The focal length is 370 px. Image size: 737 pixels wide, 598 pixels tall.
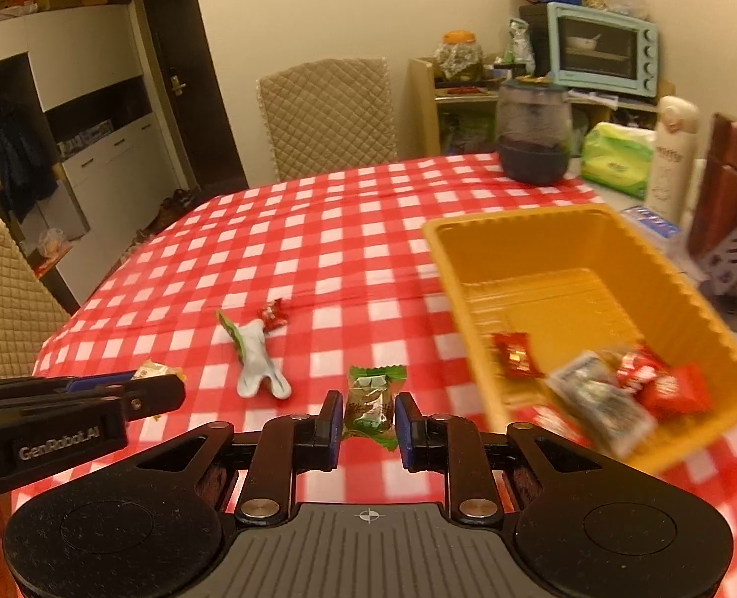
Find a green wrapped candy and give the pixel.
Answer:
[370, 406]

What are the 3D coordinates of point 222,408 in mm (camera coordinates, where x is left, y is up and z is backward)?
(125, -93, -291)

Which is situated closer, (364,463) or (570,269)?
(364,463)

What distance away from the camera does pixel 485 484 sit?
0.06 m

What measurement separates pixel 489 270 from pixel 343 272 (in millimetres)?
157

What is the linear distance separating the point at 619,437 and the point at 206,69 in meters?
3.29

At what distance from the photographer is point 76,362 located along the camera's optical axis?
364mm

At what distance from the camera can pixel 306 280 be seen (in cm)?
41.4

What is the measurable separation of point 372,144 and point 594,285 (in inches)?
38.91

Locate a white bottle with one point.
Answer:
[673,157]

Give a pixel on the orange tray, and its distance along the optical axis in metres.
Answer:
(474, 227), 0.337 metres

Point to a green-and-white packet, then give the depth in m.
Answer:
[258,361], 0.300 m

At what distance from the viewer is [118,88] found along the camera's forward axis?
2022 millimetres

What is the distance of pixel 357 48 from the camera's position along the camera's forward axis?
113.4 centimetres

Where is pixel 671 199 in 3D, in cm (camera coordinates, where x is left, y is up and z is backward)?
(-41.6, 14.2, -37.3)

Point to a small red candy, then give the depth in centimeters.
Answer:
(274, 314), 35.6 centimeters

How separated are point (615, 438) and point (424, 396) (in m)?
0.15

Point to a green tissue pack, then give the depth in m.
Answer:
(616, 160), 0.478 m

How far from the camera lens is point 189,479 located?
0.198ft

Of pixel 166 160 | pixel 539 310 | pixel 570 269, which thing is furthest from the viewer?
pixel 166 160

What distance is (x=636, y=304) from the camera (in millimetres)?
284

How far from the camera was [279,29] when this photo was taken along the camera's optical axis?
3.534 ft

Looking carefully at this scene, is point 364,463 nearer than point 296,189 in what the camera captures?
Yes
